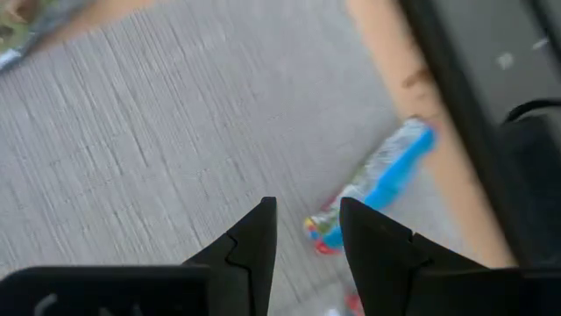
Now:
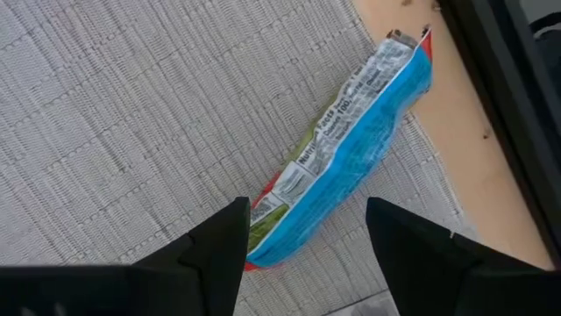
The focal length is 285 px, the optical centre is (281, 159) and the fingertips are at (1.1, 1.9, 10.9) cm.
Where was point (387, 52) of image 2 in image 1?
[411, 125]
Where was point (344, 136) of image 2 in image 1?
[383, 171]
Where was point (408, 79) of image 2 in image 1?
[423, 142]
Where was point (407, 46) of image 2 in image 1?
[422, 123]
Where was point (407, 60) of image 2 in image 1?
[422, 131]
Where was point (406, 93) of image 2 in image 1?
[421, 150]
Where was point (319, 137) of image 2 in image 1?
[368, 170]
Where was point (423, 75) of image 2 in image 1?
[434, 141]
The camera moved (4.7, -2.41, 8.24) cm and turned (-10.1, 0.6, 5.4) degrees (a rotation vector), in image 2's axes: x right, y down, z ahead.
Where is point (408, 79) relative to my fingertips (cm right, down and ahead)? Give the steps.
Same point in image 1: (423, 142)
Lens distortion: small, but there's too little parallax to triangulate reliably
Estimated depth: about 11.5 cm
Right of the camera = (x - centre x) * depth / focal length = (408 - 281) * 11.5 / 285 = 5.1 cm
Down from the camera = (y - centre y) * depth / focal length = (79 - 159) * 11.5 / 285 = -3.2 cm
From the fingertips = (right, down, depth) - fingertips = (5.1, -3.2, 11.5) - (1.1, 1.9, 10.9) = (4.0, -5.1, 0.6) cm
Would closing now pinch that exact spot? no
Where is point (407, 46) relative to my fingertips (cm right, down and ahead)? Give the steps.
Same point in image 1: (422, 123)
Lens distortion: small, but there's too little parallax to triangulate reliably
Estimated depth: about 11.4 cm
Right of the camera = (x - centre x) * depth / focal length = (407 - 281) * 11.4 / 285 = 5.0 cm
Down from the camera = (y - centre y) * depth / focal length = (46 - 159) * 11.4 / 285 = -4.5 cm
From the fingertips = (right, down, depth) - fingertips = (5.0, -4.5, 11.4) - (1.1, 1.9, 10.9) = (3.9, -6.4, 0.5) cm
Would closing now pinch that exact spot? no
